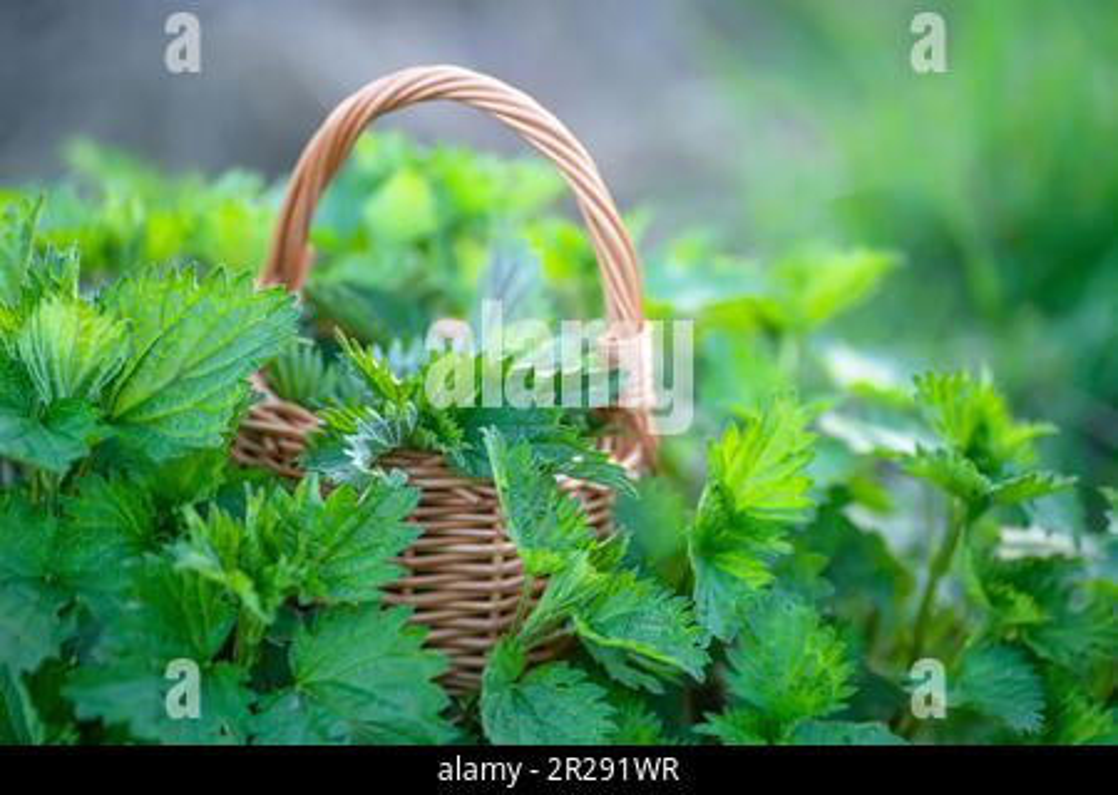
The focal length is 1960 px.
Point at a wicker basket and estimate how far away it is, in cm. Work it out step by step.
Pixel: (458, 505)
Edges: (443, 68), (468, 689)
Size in pixels = sqrt((468 - 443)^2 + (689 - 68)^2) = 622 px
Real size: about 23.3 cm
Distance = focal length * real size / size in pixels = 1960 * 23.3 / 622 = 73.4 cm
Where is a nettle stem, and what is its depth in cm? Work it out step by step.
Pixel: (937, 577)
Edges: (910, 659), (960, 505)
Size in pixels = sqrt((960 - 910)^2 + (659 - 505)^2) = 162 px
Real size: about 6.7 cm
Distance = focal length * real size / size in pixels = 1960 * 6.7 / 162 = 81.1 cm
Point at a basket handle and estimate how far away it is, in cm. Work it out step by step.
Pixel: (530, 130)
Edges: (321, 130), (634, 259)
Size in pixels = sqrt((634 - 321)^2 + (259 - 130)^2) = 339 px
Real size: about 12.8 cm
Distance = focal length * real size / size in pixels = 1960 * 12.8 / 339 = 74.0 cm
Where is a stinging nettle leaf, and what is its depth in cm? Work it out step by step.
Pixel: (192, 356)
Edges: (132, 443), (244, 277)
Size in pixels = sqrt((244 - 132)^2 + (443 - 277)^2) = 200 px
Real size: about 7.0 cm
Distance = focal length * real size / size in pixels = 1960 * 7.0 / 200 = 68.6 cm
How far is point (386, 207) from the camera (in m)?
0.941
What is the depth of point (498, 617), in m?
0.727
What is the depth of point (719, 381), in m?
0.880
